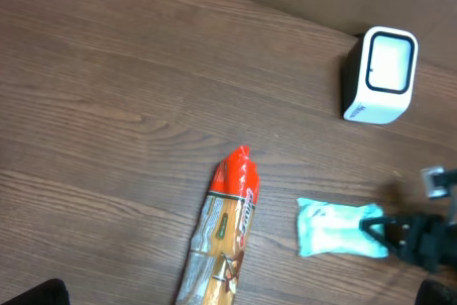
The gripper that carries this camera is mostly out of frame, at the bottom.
1. Give the straight-line distance between the teal packet at x=330, y=233 and the tool tip. Tell me briefly.
Estimated at 39.7 centimetres.
